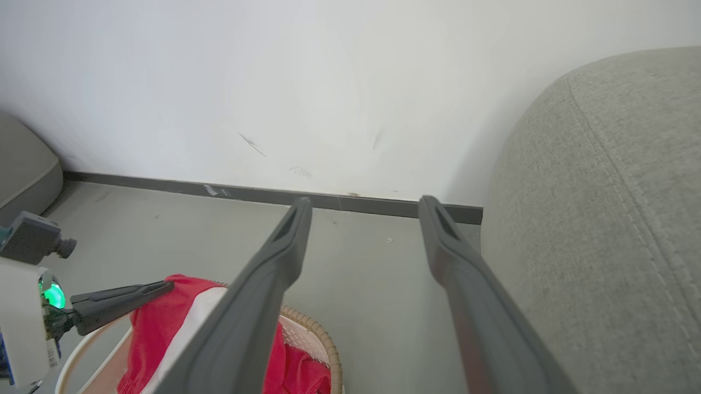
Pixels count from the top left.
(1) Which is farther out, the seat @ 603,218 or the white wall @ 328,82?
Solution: The white wall
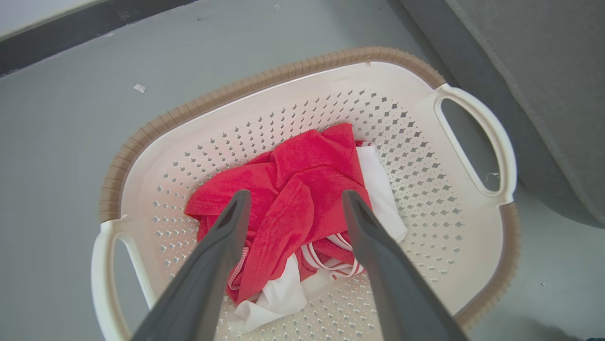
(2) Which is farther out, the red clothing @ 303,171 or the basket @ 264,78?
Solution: The red clothing
